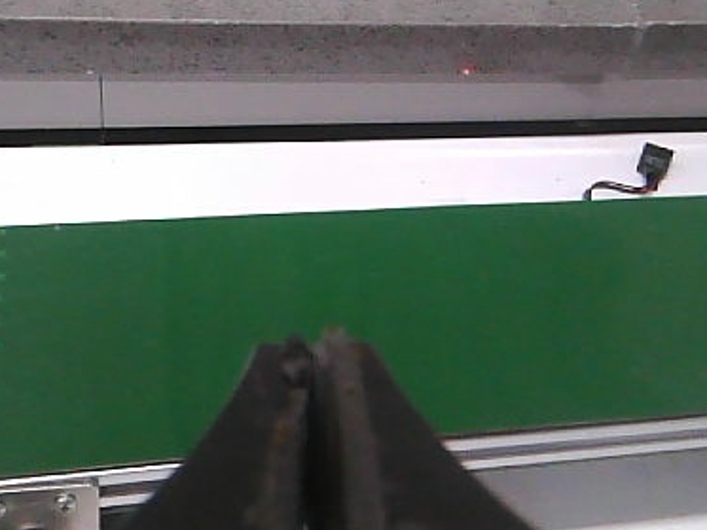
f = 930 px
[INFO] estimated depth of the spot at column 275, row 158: 63.8 centimeters.
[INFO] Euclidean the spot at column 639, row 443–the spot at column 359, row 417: 34.2 centimeters.
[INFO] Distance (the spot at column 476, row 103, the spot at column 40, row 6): 31.1 centimeters.
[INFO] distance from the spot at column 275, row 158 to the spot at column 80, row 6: 16.3 centimeters.
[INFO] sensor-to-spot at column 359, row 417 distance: 9.5 centimeters.
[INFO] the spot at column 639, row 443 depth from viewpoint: 41.0 centimeters.
